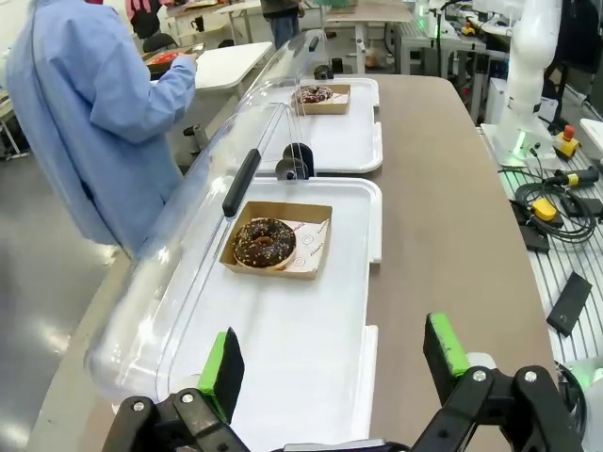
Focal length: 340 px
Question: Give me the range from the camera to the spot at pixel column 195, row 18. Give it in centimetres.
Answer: 350.5 cm.

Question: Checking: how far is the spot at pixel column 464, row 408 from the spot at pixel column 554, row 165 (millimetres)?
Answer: 1038 mm.

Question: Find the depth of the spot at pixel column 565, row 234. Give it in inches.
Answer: 23.8 in.

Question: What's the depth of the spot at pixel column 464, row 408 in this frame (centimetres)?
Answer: 7.7 cm.

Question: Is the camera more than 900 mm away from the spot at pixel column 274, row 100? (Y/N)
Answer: N.

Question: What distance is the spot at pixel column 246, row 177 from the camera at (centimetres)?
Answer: 32.1 cm.

